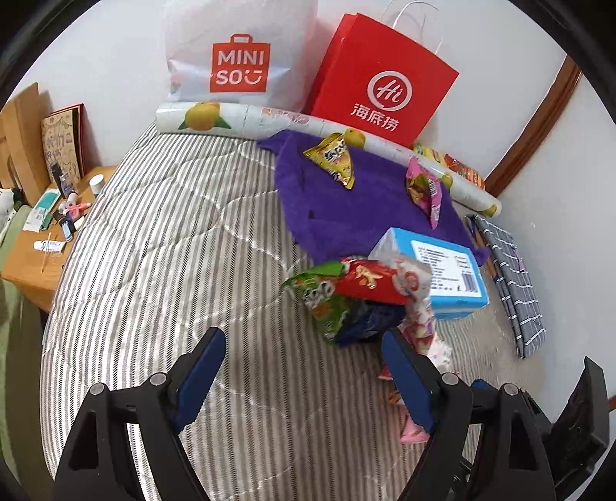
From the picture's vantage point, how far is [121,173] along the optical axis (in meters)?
0.233

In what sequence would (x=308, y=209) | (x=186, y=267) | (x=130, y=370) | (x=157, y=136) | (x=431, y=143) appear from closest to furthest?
1. (x=130, y=370)
2. (x=186, y=267)
3. (x=308, y=209)
4. (x=157, y=136)
5. (x=431, y=143)

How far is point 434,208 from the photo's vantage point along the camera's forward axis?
0.356 metres

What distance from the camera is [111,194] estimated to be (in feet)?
0.699

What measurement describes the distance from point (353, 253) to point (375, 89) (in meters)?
0.310

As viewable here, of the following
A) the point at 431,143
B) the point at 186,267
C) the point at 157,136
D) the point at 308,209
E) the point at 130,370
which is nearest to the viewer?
the point at 130,370

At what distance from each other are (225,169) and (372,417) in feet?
1.122

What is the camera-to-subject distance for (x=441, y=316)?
25.3 centimetres

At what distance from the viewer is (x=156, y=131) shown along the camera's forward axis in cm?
29.6

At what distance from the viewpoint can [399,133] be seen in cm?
39.4

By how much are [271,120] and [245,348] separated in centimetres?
31.9

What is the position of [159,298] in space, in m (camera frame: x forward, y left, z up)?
(0.180, 0.128, -0.027)

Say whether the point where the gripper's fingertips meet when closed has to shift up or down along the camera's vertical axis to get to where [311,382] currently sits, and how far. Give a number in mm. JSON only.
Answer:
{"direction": "down", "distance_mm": 62}

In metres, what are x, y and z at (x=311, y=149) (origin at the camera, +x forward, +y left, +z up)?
(0.335, -0.011, 0.183)

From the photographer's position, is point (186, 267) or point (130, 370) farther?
point (186, 267)

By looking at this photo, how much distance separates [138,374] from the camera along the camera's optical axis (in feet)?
0.459

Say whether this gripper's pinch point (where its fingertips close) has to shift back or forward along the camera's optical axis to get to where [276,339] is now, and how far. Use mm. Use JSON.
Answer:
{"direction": "forward", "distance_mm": 66}

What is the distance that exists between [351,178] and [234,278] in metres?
0.237

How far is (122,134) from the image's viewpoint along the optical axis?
39.2 cm

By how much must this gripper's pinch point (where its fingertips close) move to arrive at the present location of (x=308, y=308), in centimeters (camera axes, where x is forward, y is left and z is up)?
(7.4, -0.4, -0.1)

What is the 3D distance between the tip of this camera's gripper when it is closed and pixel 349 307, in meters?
0.074

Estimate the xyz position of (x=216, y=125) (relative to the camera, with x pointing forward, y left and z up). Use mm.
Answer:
(300, 135, 219)

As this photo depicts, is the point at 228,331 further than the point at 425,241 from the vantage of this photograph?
No

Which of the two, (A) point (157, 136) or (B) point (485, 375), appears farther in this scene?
(A) point (157, 136)

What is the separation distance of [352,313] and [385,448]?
140 mm

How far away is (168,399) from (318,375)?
14.9 cm

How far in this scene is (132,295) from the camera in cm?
17.1
